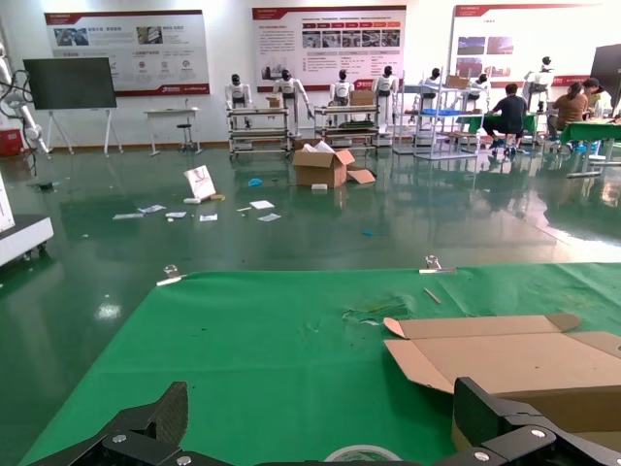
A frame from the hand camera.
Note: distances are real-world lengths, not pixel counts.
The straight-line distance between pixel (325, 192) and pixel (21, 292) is 2.77 m.
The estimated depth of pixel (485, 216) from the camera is 3.36 m.
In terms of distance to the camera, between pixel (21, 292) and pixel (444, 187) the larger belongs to pixel (444, 187).
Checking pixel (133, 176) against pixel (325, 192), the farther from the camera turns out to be pixel (133, 176).
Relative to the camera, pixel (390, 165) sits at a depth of 5.24 m.
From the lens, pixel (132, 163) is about 5.45 m away.
